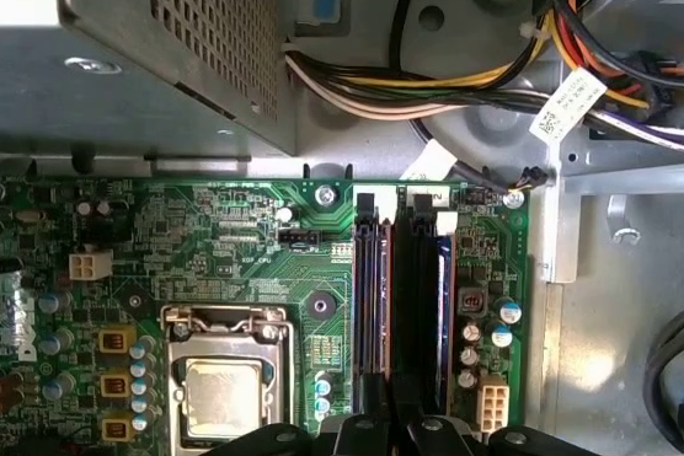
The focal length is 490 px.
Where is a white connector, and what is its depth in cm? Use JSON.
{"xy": [492, 398], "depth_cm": 18.2}
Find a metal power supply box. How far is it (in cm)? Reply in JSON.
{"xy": [139, 41], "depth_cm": 6.0}
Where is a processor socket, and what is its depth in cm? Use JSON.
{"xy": [226, 391], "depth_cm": 19.2}
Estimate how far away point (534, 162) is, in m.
0.194
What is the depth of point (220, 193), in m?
0.190
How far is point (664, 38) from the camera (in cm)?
15.7
